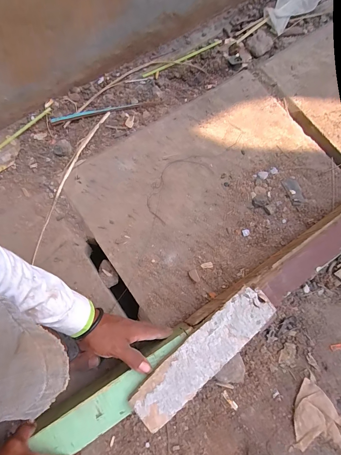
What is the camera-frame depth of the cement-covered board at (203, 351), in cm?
42.0
